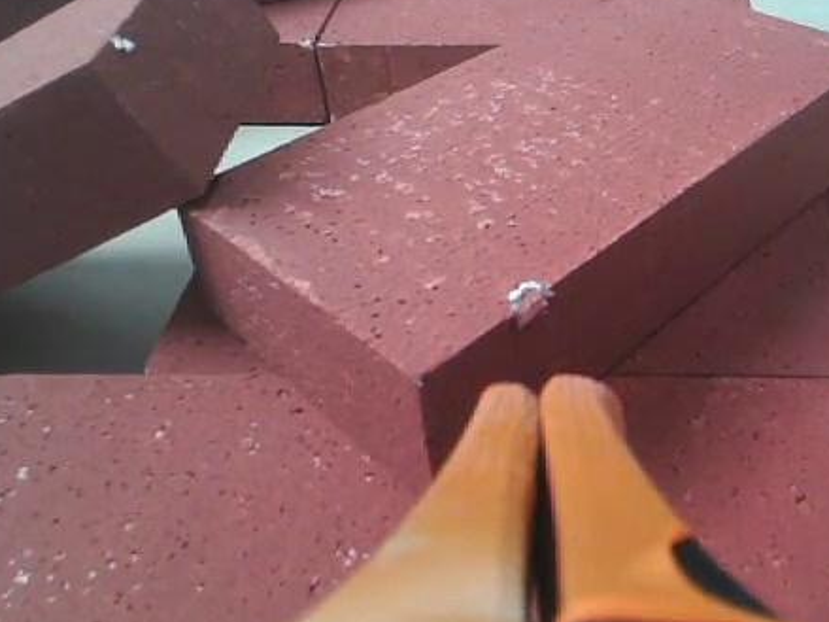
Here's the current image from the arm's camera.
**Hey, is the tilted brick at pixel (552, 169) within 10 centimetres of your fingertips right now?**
nope

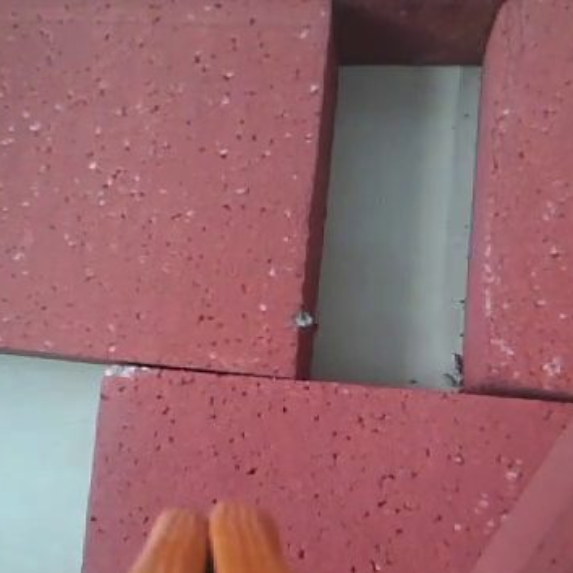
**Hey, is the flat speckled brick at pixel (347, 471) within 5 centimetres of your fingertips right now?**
nope

